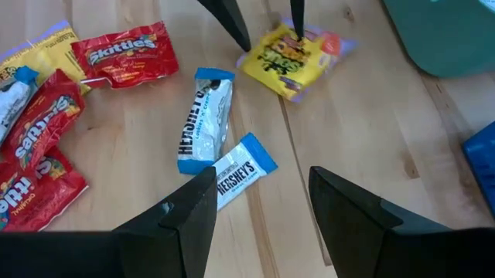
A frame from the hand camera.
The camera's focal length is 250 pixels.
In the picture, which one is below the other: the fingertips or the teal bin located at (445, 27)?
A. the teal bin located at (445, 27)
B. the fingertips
B
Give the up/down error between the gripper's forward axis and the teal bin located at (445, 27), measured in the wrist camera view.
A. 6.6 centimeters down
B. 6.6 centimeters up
B
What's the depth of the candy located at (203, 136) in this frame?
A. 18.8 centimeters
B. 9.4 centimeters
A
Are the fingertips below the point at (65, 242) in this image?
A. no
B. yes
A
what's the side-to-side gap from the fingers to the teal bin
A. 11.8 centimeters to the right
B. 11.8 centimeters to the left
A
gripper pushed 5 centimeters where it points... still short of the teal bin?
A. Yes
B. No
A
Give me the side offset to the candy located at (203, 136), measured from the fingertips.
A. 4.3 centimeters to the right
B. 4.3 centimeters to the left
B
